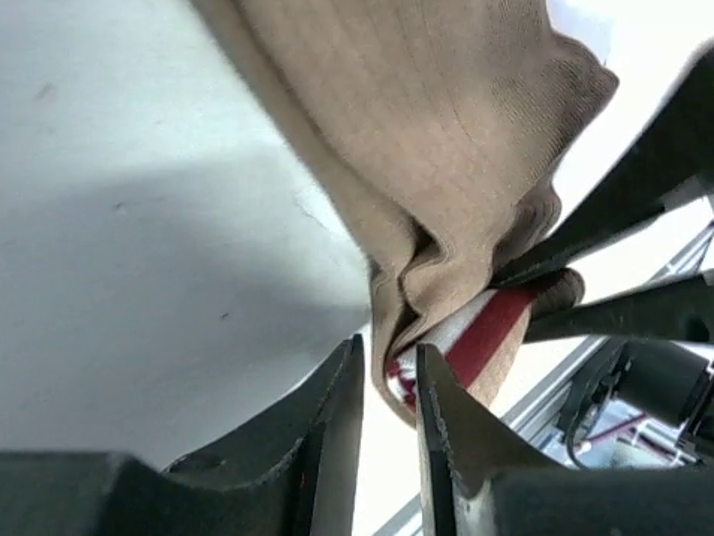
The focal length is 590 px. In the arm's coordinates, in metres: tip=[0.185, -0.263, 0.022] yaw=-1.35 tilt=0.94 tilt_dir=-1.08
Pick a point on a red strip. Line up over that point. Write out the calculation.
Red strip: at (469, 355)
Spot straight below the gripper: (345, 328)
Gap right in the image ≈ 0.023 m
Gap up in the image ≈ -0.012 m
Image right, in the arm's axes = (cos(yaw), sin(yaw)) = (cos(-1.35), sin(-1.35)) = (0.219, -0.976)
Image up, in the arm's axes = (-sin(yaw), cos(yaw)) = (0.976, 0.219)
Move = gap right · image right + gap up · image up = 0.023 · (0.219, -0.976) + (-0.012) · (0.976, 0.219) = (-0.007, -0.025) m
Target = tip + move = (0.185, -0.263) + (-0.007, -0.025) = (0.178, -0.288) m
Length of the move = √((-0.007)² + (-0.025)²) = 0.026 m
Lined up already (within 0.02 m)? 0.026 ≥ 0.02, so no
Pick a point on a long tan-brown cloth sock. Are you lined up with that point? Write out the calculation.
Long tan-brown cloth sock: at (400, 51)
Spot straight below the gripper: (345, 328)
Gap right in the image ≈ 0.018 m
Gap up in the image ≈ 0.069 m
Image right, in the arm's axes = (cos(yaw), sin(yaw)) = (cos(-1.35), sin(-1.35)) = (0.219, -0.976)
Image up, in the arm's axes = (-sin(yaw), cos(yaw)) = (0.976, 0.219)
Move = gap right · image right + gap up · image up = 0.018 · (0.219, -0.976) + 0.069 · (0.976, 0.219) = (0.071, -0.002) m
Target = tip + move = (0.185, -0.263) + (0.071, -0.002) = (0.256, -0.265) m
Length of the move = √(0.071² + (-0.002)²) = 0.071 m
Lined up (within 0.02 m)? 0.071 ≥ 0.02, so no
